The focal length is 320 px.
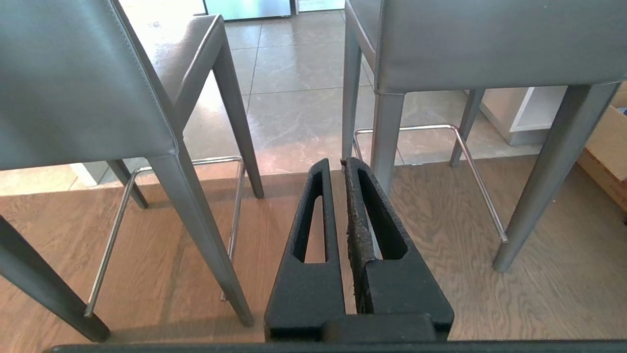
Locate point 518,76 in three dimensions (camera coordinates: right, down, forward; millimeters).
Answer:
(293, -149, 452)

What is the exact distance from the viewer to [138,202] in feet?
3.275

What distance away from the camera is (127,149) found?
37.3cm

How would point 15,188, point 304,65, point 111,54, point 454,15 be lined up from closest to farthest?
point 111,54 → point 454,15 → point 15,188 → point 304,65

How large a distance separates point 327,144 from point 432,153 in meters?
0.386

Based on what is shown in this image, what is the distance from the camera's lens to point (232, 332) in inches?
29.04

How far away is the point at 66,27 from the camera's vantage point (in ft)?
0.894

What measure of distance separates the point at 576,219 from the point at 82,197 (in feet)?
5.118

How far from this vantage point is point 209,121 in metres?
1.377

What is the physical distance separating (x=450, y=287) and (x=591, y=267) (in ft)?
1.235

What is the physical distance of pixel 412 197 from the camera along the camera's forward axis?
1.007m

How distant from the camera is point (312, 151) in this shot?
1198 mm

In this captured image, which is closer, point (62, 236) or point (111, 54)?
point (111, 54)

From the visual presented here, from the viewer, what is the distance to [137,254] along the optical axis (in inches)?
35.47

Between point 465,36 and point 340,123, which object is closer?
point 465,36

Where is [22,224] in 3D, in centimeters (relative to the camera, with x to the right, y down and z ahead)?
(-92.8, 14.0, 100.1)

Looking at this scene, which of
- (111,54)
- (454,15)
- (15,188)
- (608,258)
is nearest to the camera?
(111,54)

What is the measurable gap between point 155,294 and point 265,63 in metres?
1.362

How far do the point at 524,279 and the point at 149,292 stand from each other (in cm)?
95.6

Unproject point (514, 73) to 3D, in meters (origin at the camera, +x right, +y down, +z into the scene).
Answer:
(0.284, -0.152, 0.449)

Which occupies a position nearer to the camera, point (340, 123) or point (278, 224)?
point (278, 224)

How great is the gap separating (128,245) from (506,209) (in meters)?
1.134

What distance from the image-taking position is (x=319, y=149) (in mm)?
1203
